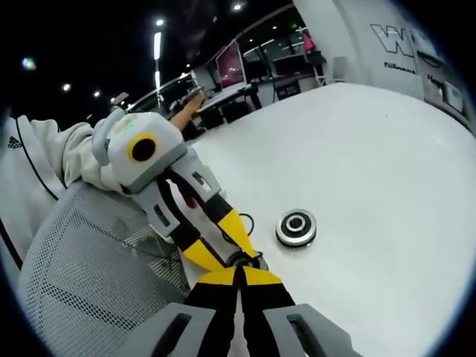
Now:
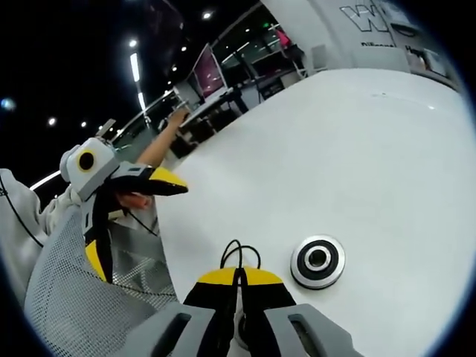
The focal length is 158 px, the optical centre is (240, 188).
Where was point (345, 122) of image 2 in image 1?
[343, 134]
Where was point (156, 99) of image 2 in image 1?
[172, 79]
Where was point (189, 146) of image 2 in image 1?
[197, 131]
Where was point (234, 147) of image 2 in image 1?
[244, 138]
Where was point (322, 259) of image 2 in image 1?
[299, 224]
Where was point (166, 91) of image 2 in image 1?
[183, 74]
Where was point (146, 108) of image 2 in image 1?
[161, 87]
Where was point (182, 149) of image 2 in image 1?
[189, 132]
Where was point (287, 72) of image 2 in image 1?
[305, 76]
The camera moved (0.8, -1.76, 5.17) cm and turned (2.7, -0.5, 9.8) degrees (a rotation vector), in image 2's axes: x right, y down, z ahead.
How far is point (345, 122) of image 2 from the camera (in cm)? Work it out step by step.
Match in image 1: (343, 134)
Lens distortion: too large to triangulate
Estimated depth: about 22.1 cm
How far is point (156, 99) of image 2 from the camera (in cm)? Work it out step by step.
Match in image 1: (172, 79)
Lens distortion: too large to triangulate
Estimated depth: about 334.9 cm
